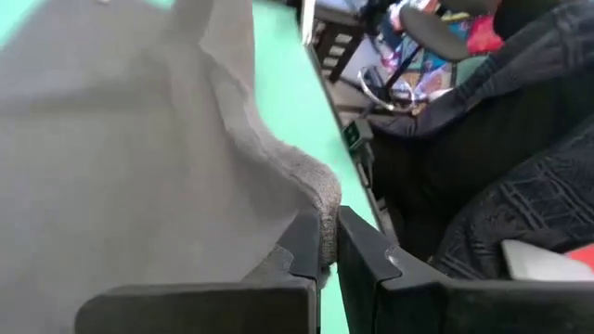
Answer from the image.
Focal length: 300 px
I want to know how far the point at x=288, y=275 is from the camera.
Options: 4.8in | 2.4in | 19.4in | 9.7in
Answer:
2.4in
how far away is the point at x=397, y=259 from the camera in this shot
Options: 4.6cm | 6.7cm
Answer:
6.7cm
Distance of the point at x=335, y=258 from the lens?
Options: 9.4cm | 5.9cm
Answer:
9.4cm
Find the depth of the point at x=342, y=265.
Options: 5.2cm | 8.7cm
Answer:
8.7cm
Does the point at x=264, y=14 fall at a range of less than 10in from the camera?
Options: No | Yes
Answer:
No
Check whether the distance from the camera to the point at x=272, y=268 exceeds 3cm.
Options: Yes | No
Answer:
Yes
